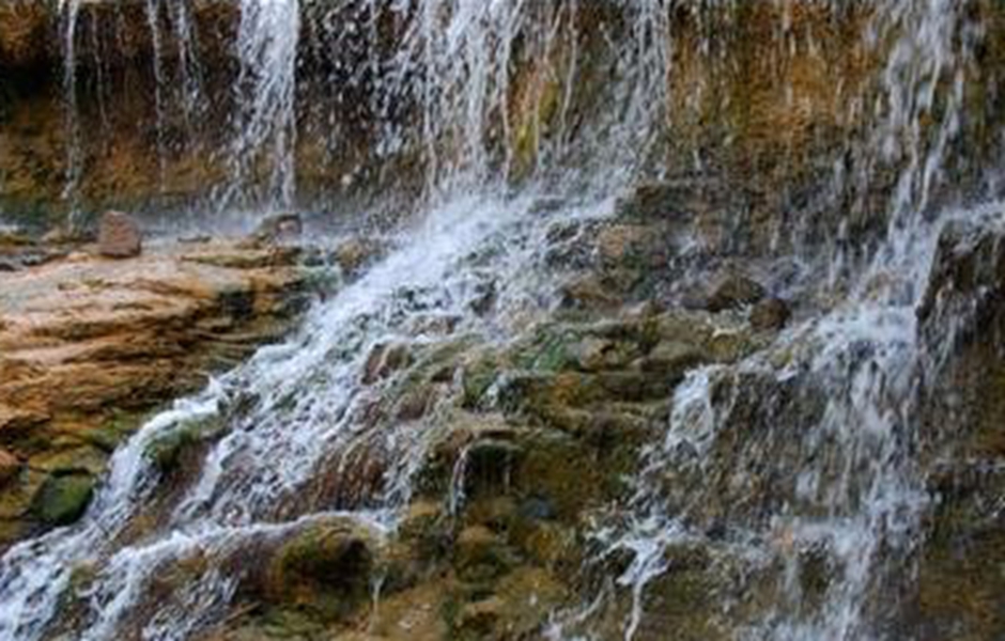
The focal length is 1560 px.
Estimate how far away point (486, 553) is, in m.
6.922
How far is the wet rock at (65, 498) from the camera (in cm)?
835.9
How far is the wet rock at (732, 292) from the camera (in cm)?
864.8
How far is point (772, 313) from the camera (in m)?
8.203
